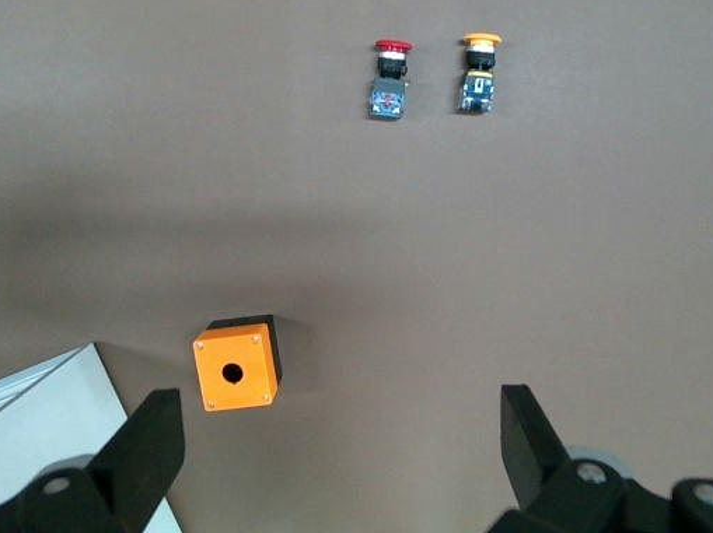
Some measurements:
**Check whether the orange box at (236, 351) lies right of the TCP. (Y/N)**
N

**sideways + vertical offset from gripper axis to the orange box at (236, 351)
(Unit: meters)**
0.130 m left, 0.141 m down

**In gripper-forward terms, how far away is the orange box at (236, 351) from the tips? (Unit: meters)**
0.377 m

